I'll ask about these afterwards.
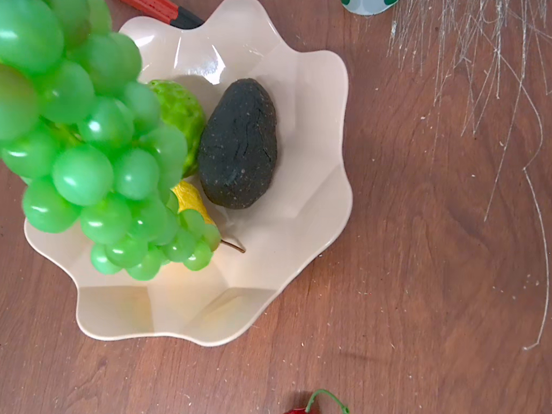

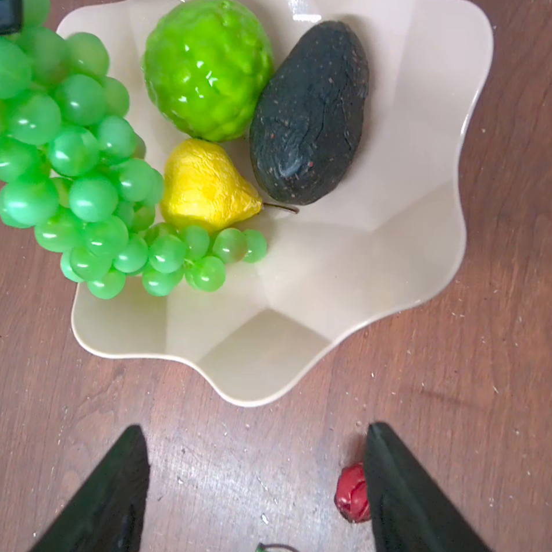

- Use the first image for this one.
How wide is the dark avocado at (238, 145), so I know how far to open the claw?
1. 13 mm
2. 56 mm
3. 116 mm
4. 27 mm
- 2
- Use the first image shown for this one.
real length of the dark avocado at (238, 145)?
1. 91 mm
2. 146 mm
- 1
